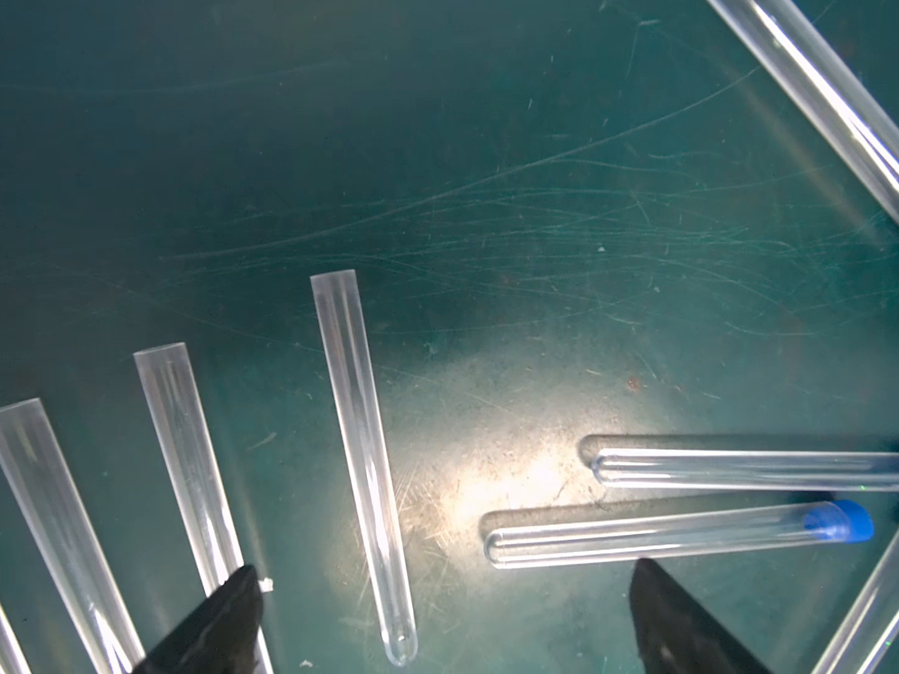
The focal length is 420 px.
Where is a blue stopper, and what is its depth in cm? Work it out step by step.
Pixel: (841, 517)
Edge pixels: (804, 521), (871, 521)
Size in pixels = 871 − 804 = 67 px
Real size ≈ 2.9 cm
Distance = focal length × real size ÷ size in pixels = 420 × 2.9 ÷ 67 = 18.2 cm
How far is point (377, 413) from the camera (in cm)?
16.0
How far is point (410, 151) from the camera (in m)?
0.145
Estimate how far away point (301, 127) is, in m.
0.141
